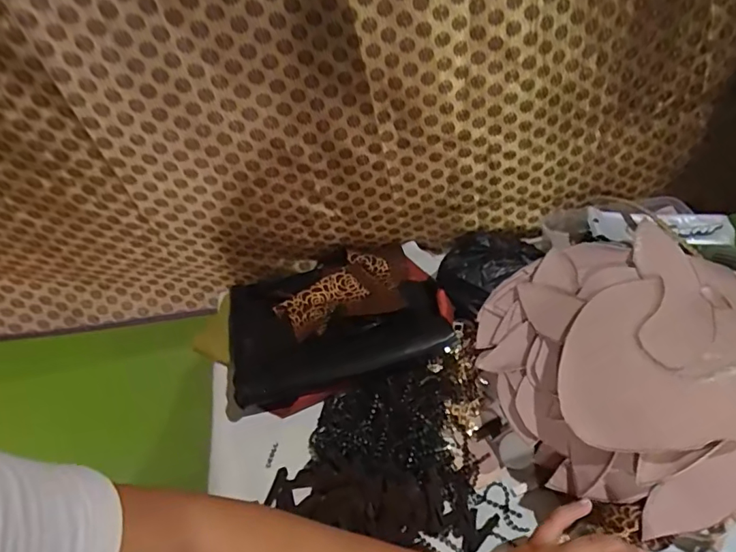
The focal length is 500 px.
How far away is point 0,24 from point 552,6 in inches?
20.19

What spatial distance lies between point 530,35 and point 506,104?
0.075 m

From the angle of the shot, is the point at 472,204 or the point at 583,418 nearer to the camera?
the point at 583,418

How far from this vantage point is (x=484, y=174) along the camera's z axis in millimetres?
633

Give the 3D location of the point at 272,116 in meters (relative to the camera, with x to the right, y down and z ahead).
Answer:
(-0.103, -0.172, 0.541)

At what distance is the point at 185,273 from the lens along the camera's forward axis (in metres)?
0.737

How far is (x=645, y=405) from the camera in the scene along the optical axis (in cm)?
40.5

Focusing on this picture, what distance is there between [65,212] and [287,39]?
35.3cm

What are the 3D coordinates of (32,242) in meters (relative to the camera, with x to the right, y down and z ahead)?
(-0.437, -0.043, 0.649)

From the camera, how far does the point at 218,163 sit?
0.575 m

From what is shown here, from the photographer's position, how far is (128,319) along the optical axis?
0.771 meters

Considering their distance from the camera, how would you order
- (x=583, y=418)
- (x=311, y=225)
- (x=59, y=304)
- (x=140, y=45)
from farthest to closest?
(x=59, y=304), (x=311, y=225), (x=140, y=45), (x=583, y=418)

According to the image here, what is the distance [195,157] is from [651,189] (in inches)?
24.03

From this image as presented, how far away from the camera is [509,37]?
0.504 m

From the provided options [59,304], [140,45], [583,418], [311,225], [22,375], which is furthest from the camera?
[22,375]

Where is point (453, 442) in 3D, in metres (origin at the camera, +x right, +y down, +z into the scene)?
(0.088, 0.171, 0.512)

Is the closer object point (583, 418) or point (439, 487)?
point (583, 418)

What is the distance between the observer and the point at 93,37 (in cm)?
47.4

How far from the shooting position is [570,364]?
0.450 metres

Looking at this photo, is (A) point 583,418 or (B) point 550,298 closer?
(A) point 583,418

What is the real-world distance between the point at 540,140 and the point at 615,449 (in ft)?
1.194

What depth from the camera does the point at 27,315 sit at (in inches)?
29.24

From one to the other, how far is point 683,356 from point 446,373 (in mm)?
227
